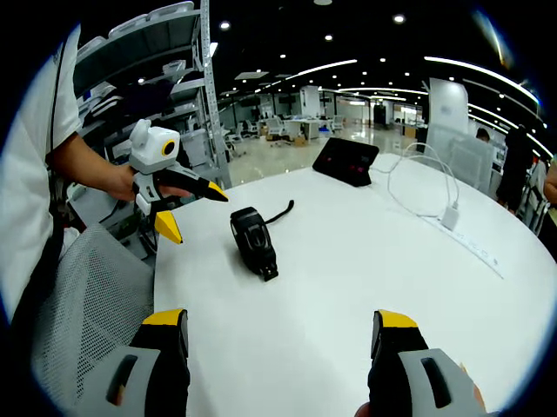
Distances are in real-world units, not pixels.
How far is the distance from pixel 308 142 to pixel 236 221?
4.513 metres

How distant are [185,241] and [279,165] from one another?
2.815m

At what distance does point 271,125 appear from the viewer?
15.155 ft

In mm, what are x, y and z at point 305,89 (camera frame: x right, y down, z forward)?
(752, -4040, 4539)

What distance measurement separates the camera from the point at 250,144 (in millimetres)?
4681

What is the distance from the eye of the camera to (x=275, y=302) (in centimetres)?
22.9

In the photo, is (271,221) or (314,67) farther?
(314,67)

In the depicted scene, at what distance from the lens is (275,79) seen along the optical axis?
453.8 centimetres

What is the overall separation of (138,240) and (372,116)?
641.5 centimetres

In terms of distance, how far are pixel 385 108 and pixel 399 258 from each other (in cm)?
638.7

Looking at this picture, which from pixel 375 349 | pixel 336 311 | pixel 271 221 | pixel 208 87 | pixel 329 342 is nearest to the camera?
pixel 375 349

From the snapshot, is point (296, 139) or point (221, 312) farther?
point (296, 139)

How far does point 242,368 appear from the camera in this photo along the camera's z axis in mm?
153

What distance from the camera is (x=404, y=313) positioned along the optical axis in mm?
183

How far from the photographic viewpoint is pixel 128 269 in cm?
23.2

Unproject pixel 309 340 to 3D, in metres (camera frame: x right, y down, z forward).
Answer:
(0.034, 0.137, 0.180)

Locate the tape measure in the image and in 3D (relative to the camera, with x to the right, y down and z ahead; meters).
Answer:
(254, 237), at (-0.036, 0.022, 0.252)

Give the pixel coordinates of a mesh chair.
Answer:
(83,304)

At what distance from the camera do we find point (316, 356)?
162mm
